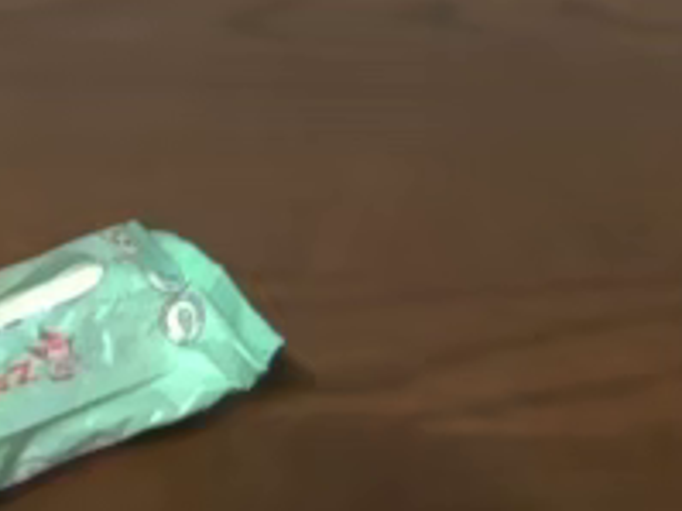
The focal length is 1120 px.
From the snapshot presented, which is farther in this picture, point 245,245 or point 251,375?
point 245,245

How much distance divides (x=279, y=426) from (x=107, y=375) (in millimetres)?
52

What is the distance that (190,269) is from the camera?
1.082ft

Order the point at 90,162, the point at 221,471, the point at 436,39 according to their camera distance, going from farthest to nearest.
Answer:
the point at 436,39, the point at 90,162, the point at 221,471

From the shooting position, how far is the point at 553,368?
35.5 centimetres

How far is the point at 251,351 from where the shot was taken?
0.318 meters

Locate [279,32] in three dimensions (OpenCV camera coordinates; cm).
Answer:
(-3.0, -10.4, 51.4)

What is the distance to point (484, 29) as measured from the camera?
0.529 metres

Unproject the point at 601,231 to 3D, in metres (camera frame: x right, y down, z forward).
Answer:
(0.090, -0.010, 0.410)

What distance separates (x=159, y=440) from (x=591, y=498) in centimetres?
11.7

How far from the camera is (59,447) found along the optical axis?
29.8 centimetres

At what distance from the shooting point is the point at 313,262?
1.264ft

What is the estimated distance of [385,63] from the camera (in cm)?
49.9

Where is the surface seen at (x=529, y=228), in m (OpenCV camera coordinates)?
(0.065, -0.011, 0.409)

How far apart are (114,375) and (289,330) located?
0.070 m

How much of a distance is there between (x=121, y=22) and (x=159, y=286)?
235 millimetres

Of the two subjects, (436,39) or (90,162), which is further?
(436,39)

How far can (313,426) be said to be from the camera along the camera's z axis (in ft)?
1.072

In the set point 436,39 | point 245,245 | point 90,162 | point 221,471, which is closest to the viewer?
point 221,471

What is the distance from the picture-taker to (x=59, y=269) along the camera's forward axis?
31.6cm

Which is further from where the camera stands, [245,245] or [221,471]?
[245,245]

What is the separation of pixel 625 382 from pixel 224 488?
126mm

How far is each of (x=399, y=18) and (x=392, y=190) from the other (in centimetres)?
14.3
